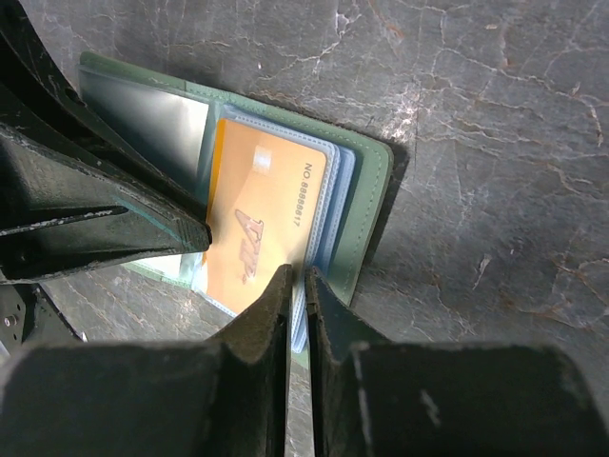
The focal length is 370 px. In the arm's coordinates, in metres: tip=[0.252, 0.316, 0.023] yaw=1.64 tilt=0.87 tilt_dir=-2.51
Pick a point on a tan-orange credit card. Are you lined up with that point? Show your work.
Tan-orange credit card: pixel (267, 176)
Spot straight below the gripper: (312, 266)
Error right in the image ≈ -0.011 m
Error up in the image ≈ 0.038 m
Image right, in the arm's axes = (cos(yaw), sin(yaw)) = (cos(1.64), sin(1.64)) = (-0.069, 0.998)
Image up, in the arm's axes = (-sin(yaw), cos(yaw)) = (-0.998, -0.069)
Move = error right × image right + error up × image up = -0.011 × (-0.069, 0.998) + 0.038 × (-0.998, -0.069) = (-0.037, -0.014) m
Goal = tip + move = (0.252, 0.316) + (-0.037, -0.014) = (0.215, 0.302) m
Length of the move = √((-0.037)² + (-0.014)²) = 0.040 m
Lined up (within 0.02 m)? 0.040 ≥ 0.02, so no
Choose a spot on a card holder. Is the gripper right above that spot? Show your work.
Card holder: pixel (373, 154)
Spot straight below the gripper: (312, 266)
Error right in the image ≈ 0.029 m
Error up in the image ≈ 0.046 m
Image right, in the arm's axes = (cos(yaw), sin(yaw)) = (cos(1.64), sin(1.64)) = (-0.069, 0.998)
Image up, in the arm's axes = (-sin(yaw), cos(yaw)) = (-0.998, -0.069)
Move = error right × image right + error up × image up = 0.029 × (-0.069, 0.998) + 0.046 × (-0.998, -0.069) = (-0.048, 0.026) m
Goal = tip + move = (0.252, 0.316) + (-0.048, 0.026) = (0.204, 0.342) m
Length of the move = √((-0.048)² + 0.026²) = 0.055 m
Lined up (within 0.02 m)? 0.055 ≥ 0.02, so no
